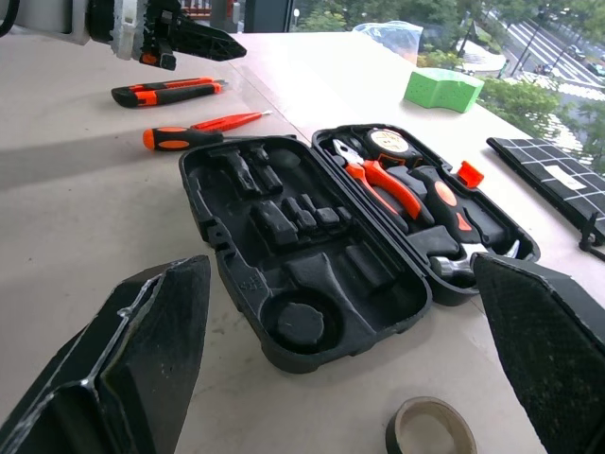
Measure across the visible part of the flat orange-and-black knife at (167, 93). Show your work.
Actual size ≈ 14.6 cm
Edge pixels: (114, 99), (223, 87)
Size in the image = √((223 - 114)² + (99 - 87)²) = 110 px
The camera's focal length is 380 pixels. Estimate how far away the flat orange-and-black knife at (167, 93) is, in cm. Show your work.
Depth = focal length · actual size / size in the image = 380 · 14.6 / 110 = 50.4 cm
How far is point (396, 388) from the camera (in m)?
0.265
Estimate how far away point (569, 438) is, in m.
0.066
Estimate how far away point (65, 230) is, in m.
0.321
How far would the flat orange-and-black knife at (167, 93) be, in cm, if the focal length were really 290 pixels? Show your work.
Depth = focal length · actual size / size in the image = 290 · 14.6 / 110 = 38.5 cm
